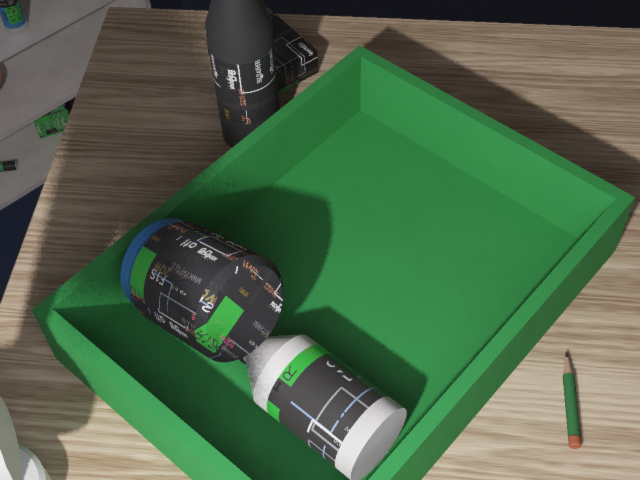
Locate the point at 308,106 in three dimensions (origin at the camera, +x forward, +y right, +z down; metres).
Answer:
(0.871, -0.011, -0.124)

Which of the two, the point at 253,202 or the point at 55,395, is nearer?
the point at 55,395

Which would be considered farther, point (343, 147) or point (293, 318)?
point (343, 147)

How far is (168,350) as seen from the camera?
0.789 meters

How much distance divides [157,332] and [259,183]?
173 millimetres

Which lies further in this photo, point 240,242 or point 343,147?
point 343,147

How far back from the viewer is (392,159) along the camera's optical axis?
0.912 m

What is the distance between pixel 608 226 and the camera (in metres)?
0.764

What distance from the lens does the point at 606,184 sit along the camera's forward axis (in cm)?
79.1

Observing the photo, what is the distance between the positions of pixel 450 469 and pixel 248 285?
0.697ft

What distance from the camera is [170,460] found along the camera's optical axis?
0.731m

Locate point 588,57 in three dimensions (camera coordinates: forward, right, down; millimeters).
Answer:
(996, 286, -194)

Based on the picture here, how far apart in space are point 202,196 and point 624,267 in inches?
14.88

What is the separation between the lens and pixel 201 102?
97.2 cm

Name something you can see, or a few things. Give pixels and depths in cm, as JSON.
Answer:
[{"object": "jar", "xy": [202, 288], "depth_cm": 66.6}]

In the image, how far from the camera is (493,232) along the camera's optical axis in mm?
854

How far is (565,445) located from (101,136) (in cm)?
53.7

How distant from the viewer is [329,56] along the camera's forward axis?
3.312 ft
